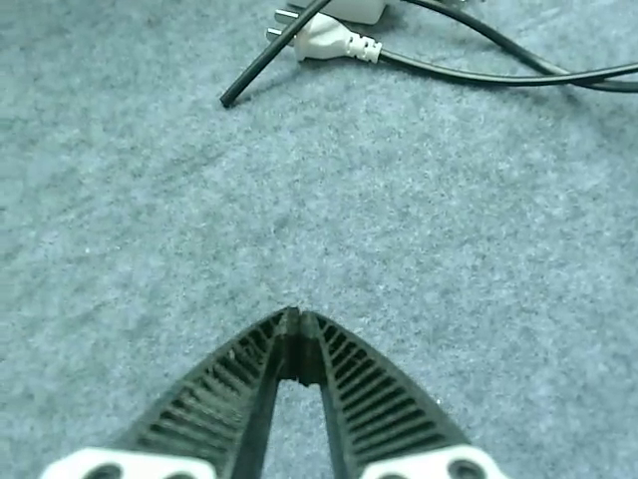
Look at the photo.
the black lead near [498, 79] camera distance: 0.200 m
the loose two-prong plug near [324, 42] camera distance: 0.206 m
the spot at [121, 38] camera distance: 0.221 m
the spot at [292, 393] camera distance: 0.158 m
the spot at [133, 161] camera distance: 0.193 m
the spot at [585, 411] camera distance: 0.153 m
